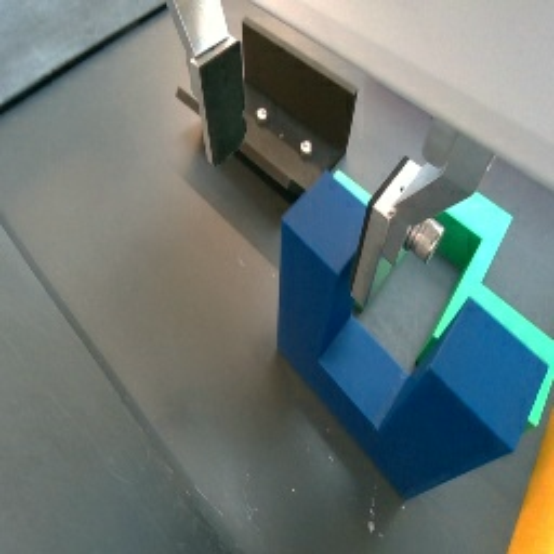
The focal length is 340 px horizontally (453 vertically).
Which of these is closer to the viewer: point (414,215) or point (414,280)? point (414,215)
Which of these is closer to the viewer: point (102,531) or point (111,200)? point (102,531)
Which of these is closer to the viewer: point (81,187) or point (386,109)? point (81,187)
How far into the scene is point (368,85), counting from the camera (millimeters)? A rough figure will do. about 341 mm
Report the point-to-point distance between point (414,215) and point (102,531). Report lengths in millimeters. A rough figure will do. about 159 mm
